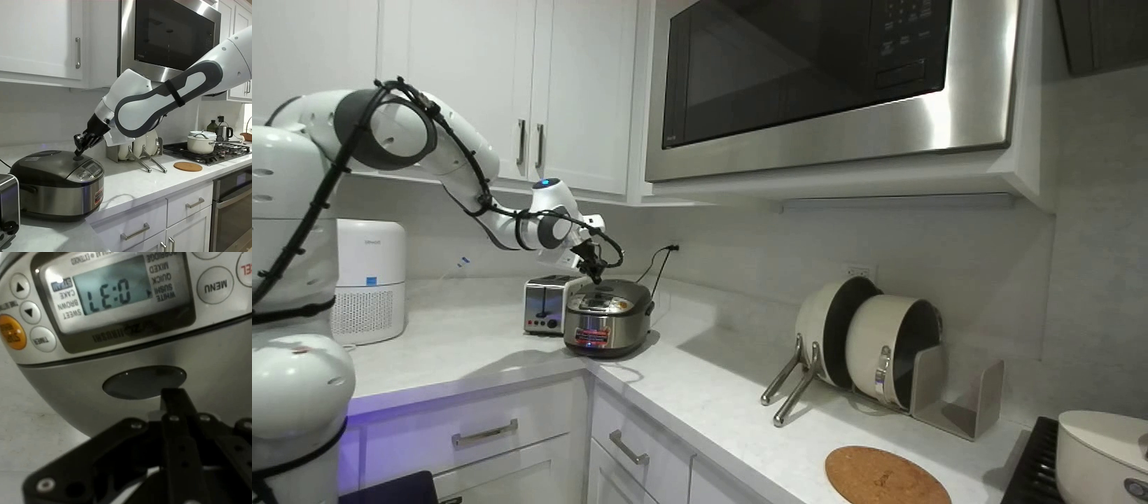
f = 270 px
Q1. How distant is the point at (108, 290) from the point at (66, 287)? Measure in centimeters.
A1. 2.4 centimeters

Q2. Depth of the dark oval button at pixel (144, 381) from the viewer? Measure in centimeters.
A2. 19.0 centimeters

Q3. Which one's nearer, the point at (247, 466) or the display panel at pixel (114, 286)?
A3. the point at (247, 466)

Q4. What's the z-distance of the point at (73, 455) from the camera? Measure in centimeters.
A4. 9.9 centimeters

Q5. Which one is more in the foreground, the point at (57, 396) or the point at (96, 371)?
A5. the point at (96, 371)

